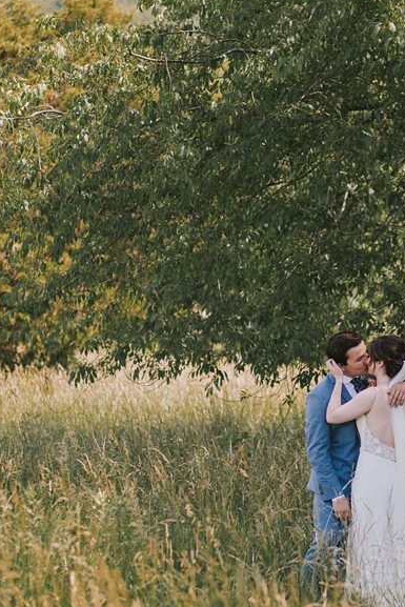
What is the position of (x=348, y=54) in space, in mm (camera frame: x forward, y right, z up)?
(14657, 1071, 1826)

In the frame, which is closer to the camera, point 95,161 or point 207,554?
point 207,554

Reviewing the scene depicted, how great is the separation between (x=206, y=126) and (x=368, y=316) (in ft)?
6.45

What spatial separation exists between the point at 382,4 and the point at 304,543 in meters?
3.64

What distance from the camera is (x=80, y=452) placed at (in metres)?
18.5

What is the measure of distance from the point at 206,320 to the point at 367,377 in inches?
204

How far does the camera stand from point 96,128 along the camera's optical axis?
16.2 m

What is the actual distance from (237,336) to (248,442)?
260 cm

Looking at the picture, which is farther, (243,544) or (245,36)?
(245,36)

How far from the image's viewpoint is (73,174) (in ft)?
53.0

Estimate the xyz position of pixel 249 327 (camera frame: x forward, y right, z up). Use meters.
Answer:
(16.21, 0.38, -0.20)

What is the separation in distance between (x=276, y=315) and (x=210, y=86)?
191cm

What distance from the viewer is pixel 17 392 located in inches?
1018

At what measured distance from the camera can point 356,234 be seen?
1636 centimetres

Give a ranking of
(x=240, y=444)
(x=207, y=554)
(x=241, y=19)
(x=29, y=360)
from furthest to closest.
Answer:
(x=29, y=360), (x=240, y=444), (x=241, y=19), (x=207, y=554)

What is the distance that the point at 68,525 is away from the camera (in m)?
11.6

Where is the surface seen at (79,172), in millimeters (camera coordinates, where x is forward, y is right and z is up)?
(16136, -990, 1058)

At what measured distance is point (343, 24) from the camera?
14.3 meters

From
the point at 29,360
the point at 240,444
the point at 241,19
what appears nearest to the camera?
the point at 241,19

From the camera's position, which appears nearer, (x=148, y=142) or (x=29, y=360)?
(x=148, y=142)

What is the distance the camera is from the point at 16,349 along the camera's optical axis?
3121 cm

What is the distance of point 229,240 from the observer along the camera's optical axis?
52.8 ft

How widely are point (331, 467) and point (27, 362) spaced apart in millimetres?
20202
